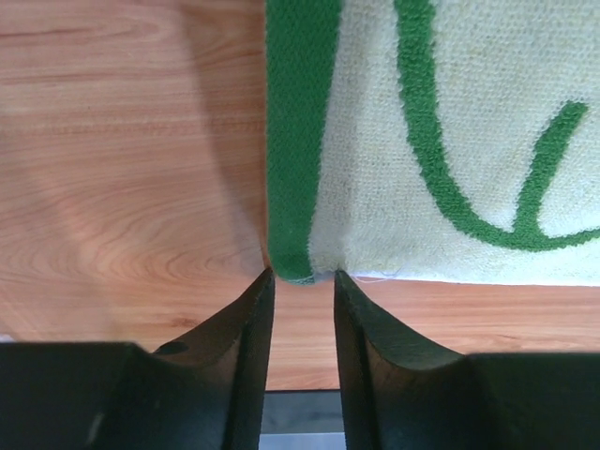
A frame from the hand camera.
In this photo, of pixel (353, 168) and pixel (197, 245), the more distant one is pixel (197, 245).
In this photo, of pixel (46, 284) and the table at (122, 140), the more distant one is pixel (46, 284).
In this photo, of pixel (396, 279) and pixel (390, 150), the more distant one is pixel (396, 279).
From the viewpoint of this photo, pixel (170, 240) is 132 mm away.
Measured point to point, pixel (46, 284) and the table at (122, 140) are 94 mm apart.
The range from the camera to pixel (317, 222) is 122 mm.
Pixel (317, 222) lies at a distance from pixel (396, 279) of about 54 mm.
